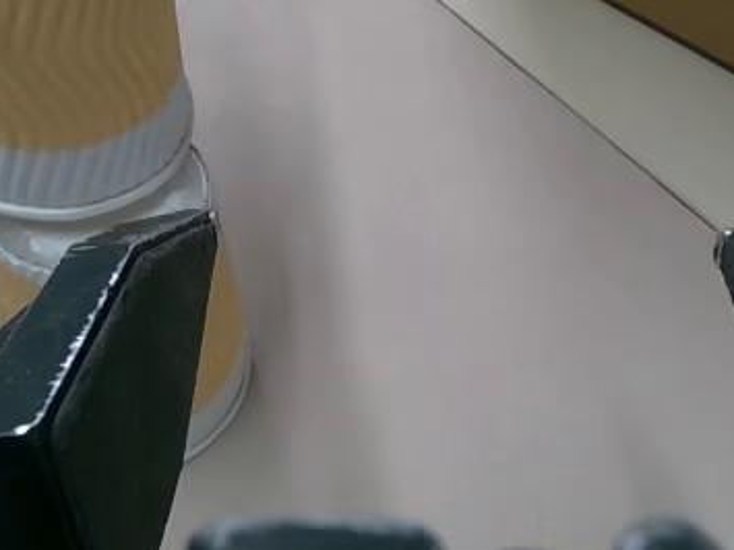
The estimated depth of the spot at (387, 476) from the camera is 0.247 m.
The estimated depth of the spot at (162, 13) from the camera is 0.165 m.
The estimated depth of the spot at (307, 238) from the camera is 0.293 m.
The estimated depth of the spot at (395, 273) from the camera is 0.288 m.
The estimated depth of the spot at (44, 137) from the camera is 0.162 m.
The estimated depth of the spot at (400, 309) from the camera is 0.280 m.
